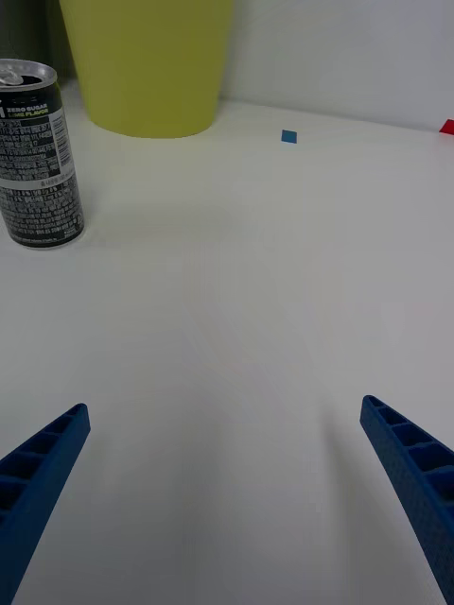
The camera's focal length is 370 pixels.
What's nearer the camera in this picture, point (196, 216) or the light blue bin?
not in view
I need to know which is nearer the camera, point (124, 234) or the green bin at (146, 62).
point (124, 234)
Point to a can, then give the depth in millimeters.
(39, 156), 212 mm
